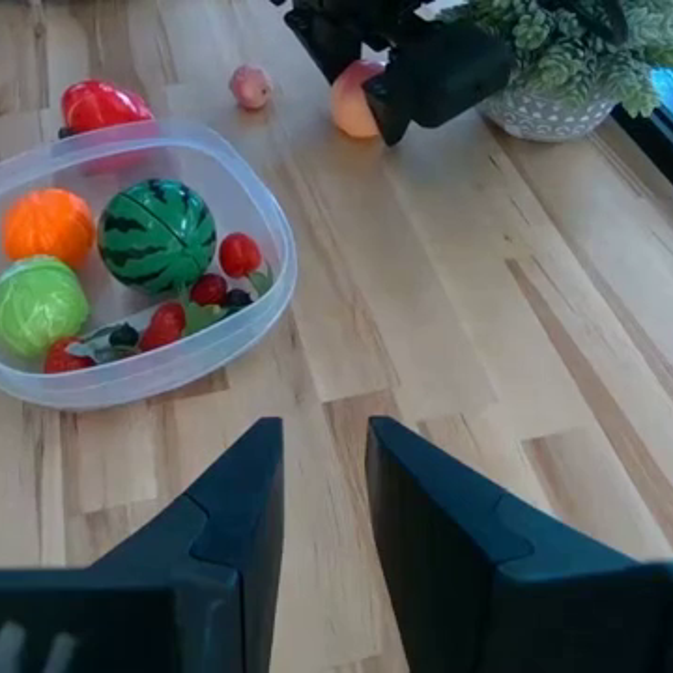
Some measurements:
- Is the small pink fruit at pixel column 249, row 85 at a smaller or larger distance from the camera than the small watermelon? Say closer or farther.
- farther
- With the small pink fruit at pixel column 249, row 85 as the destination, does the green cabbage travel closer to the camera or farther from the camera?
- farther
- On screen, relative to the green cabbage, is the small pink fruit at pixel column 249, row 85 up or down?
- up
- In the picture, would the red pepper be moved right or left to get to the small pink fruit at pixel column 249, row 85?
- right
